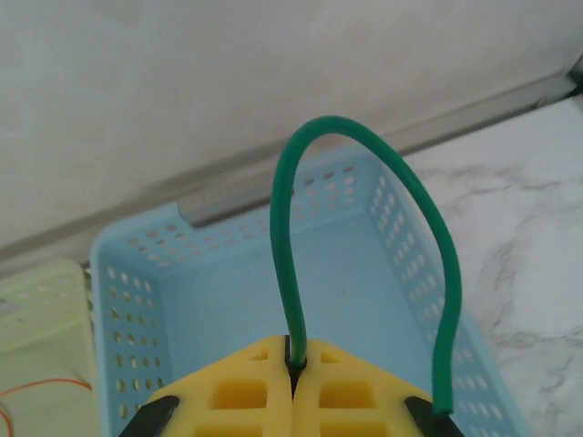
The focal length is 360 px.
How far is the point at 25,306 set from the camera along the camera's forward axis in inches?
10.32

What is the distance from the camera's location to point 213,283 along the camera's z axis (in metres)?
0.303

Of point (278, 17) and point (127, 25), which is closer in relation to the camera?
point (127, 25)

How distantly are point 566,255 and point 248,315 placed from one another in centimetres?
25.5

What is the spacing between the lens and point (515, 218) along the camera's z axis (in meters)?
0.296

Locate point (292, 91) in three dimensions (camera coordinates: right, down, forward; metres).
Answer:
(0.001, -0.097, 0.267)

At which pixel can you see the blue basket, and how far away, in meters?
(137,300), 0.262 meters

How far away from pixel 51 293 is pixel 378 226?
251 mm

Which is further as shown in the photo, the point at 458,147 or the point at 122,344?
the point at 458,147

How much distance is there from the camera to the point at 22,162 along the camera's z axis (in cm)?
24.2

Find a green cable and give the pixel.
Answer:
[330, 124]

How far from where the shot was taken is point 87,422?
0.896 feet

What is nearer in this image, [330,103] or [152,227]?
[152,227]

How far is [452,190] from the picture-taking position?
313 mm

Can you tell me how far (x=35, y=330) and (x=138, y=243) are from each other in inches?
5.04

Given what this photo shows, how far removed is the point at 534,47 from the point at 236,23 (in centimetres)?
27.3

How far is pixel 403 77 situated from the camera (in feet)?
0.966

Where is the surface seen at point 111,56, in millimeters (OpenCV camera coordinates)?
(-99, -91, 197)

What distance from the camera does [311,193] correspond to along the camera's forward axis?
27.8 centimetres
